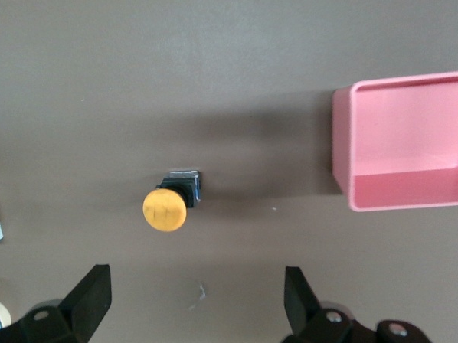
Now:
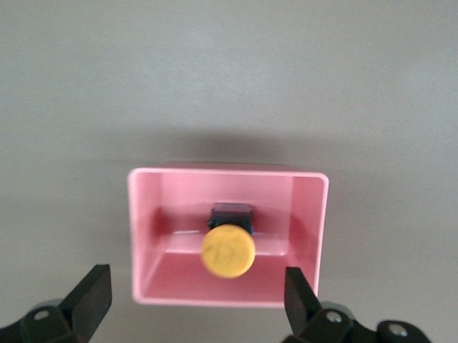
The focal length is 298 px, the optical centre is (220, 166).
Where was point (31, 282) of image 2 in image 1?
[213, 217]
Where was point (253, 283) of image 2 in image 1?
[446, 188]
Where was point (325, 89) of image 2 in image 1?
out of view
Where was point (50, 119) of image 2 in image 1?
[227, 59]
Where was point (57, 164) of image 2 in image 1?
[234, 103]
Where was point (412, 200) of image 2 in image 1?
out of view
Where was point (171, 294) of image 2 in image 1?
[377, 202]
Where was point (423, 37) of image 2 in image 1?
out of view
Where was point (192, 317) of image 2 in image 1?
[363, 236]
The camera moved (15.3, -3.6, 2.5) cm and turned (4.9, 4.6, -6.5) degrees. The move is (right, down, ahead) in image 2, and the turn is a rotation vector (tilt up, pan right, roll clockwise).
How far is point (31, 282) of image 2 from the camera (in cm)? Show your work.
Match in image 1: (213, 217)
Lens distortion: small
Corrected for the turn = (213, 217) rotated by (-4.9, -4.6, 6.5) degrees = (181, 242)
Shift in x = 181 − 31 = 150 px
Pixels from centre = 181 − 220 = -39 px
Depth = (focal length × move right − pixels from centre × move ahead) / shift = (298 × 15.3 − (-39) × 2.5) / 150 = (4559.4 − (-97.5)) / 150 = 4656.9 / 150 = 31.0 cm
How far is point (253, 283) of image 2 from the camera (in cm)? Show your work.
Match in image 1: (446, 188)
Lens distortion: small
Corrected for the turn = (446, 188) rotated by (-4.9, -4.6, 6.5) degrees = (408, 235)
Shift in x = 408 − 253 = 155 px
Pixels from centre = 408 − 220 = 188 px
Depth = (focal length × move right − pixels from centre × move ahead) / shift = (298 × 15.3 − 188 × 2.5) / 155 = (4559.4 − 470) / 155 = 4089.4 / 155 = 26.4 cm
